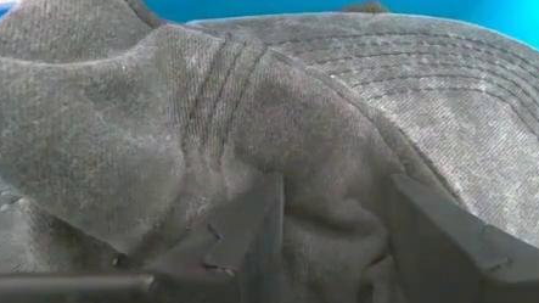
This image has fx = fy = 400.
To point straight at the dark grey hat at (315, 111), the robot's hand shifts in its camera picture up.
